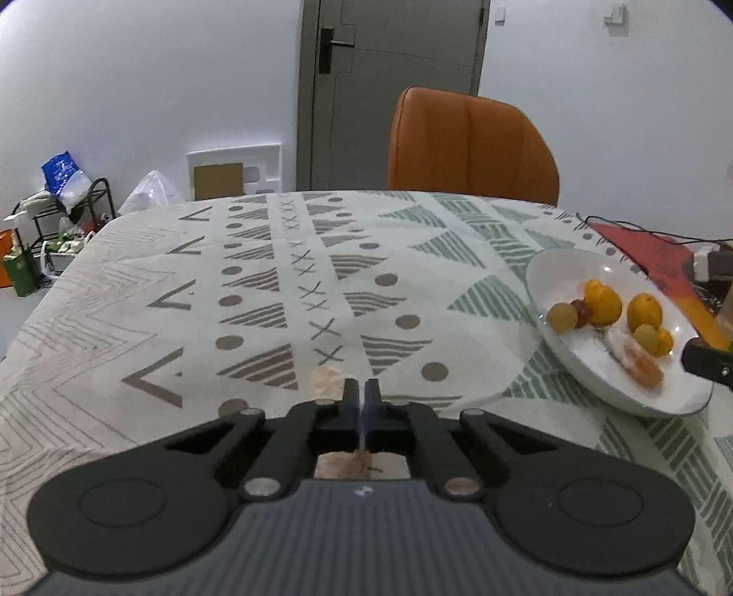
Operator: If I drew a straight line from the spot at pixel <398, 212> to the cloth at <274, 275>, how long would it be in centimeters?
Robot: 18.9
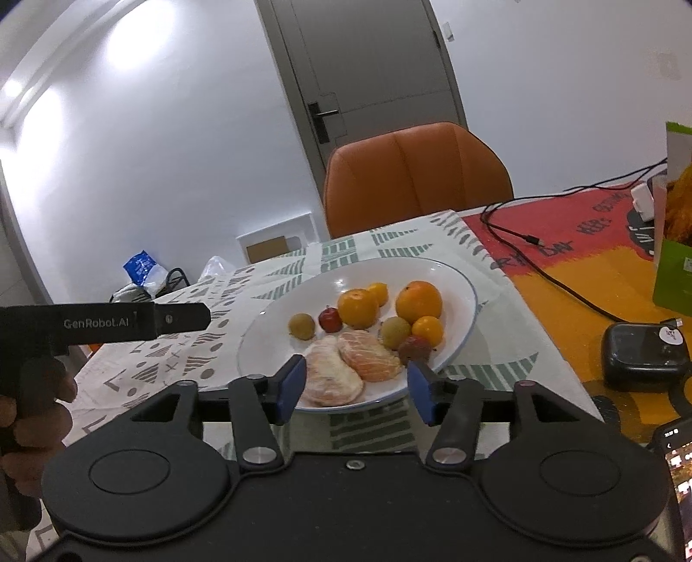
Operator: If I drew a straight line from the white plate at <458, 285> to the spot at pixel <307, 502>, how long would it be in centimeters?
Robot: 24.3
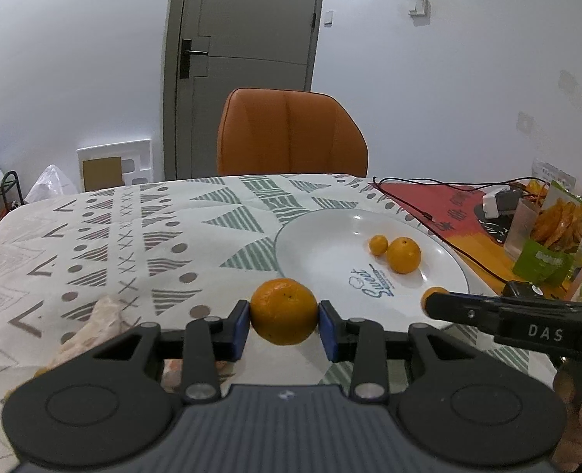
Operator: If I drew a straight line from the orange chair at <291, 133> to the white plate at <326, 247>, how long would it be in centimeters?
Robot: 56.4
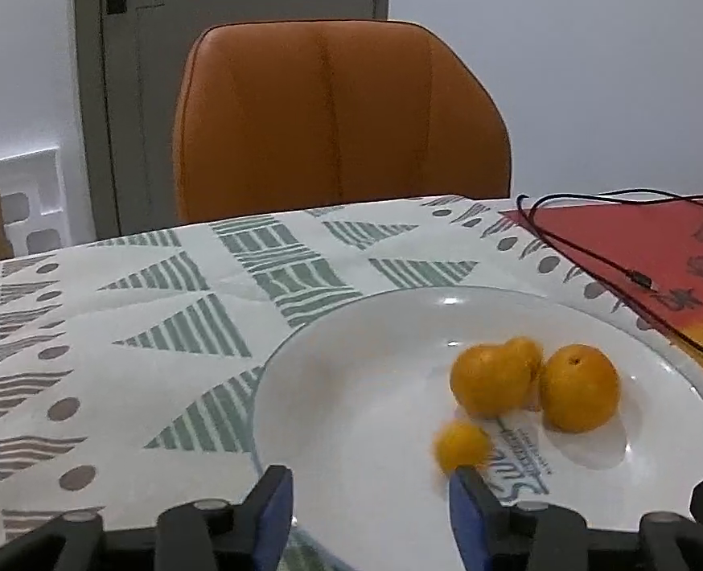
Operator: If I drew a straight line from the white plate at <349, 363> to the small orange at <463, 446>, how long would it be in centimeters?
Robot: 7.4
